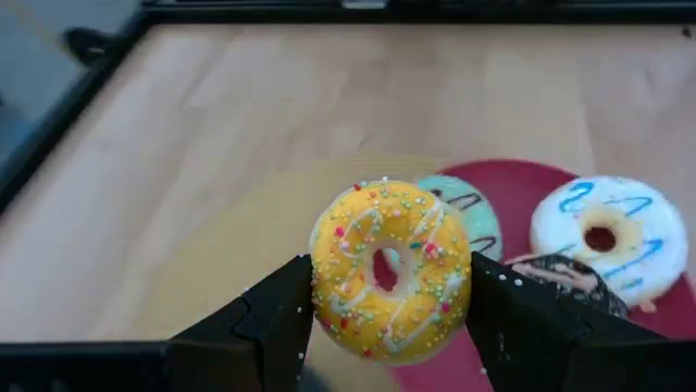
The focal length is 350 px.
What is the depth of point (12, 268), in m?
0.305
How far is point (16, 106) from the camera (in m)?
1.859
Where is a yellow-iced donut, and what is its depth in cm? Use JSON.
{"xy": [393, 326], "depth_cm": 9.0}
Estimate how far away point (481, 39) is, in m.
0.393
